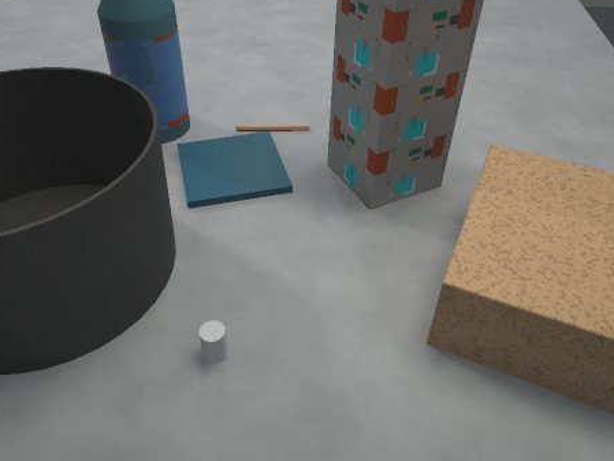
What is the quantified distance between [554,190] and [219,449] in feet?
0.926

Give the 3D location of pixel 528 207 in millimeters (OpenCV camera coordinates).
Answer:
(150, -16, 376)

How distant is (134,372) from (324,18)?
61.4 cm

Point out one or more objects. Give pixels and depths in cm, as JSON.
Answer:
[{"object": "tile", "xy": [231, 170], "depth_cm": 48.8}, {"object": "bottle", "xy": [144, 36], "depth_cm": 45.5}, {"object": "box", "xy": [588, 289], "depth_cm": 32.3}]

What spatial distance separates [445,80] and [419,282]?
0.153 metres

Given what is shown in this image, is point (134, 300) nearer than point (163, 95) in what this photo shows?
Yes

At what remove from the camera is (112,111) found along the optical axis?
413 mm

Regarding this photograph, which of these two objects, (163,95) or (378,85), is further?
(163,95)

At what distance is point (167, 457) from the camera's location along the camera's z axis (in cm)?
30.3

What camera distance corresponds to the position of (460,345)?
35.1cm

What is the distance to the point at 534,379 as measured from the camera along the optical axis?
34.2cm

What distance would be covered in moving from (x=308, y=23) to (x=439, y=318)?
1.830 ft

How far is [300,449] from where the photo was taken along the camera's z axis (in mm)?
310

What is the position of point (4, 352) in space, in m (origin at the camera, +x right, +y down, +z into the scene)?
(-0.182, 0.073, 0.320)

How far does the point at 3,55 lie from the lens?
677 millimetres

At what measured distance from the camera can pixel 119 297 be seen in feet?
1.124

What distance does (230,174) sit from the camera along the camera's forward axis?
1.587ft
